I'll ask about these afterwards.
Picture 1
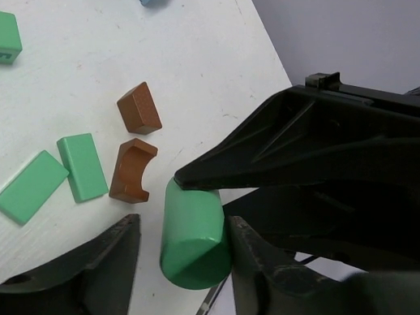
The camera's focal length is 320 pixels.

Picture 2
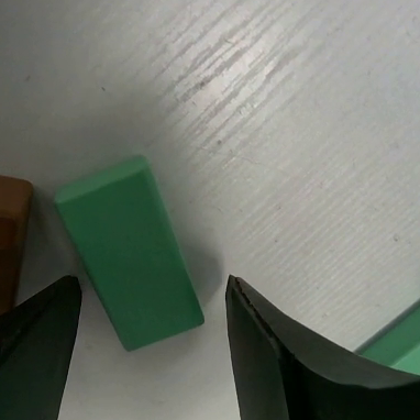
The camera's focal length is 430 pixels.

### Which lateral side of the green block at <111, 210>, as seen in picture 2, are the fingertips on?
right

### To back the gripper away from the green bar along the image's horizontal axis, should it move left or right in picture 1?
right

